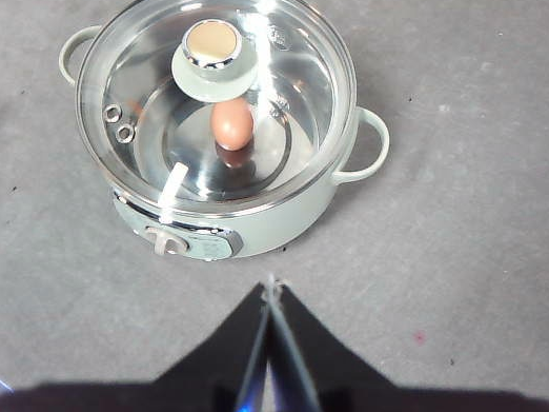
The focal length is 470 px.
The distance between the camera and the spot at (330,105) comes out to 42.5cm.
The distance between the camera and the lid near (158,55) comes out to 45.6cm.
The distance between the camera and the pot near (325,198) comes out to 43.5cm.
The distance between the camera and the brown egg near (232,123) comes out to 44.6cm.
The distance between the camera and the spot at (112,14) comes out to 59.8cm.
